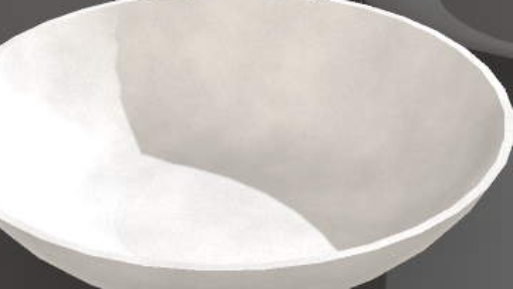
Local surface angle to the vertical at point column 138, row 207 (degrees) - 90 deg
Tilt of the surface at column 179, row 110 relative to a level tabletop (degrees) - 37 deg
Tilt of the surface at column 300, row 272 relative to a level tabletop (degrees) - 64 deg
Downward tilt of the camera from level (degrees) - 30 deg
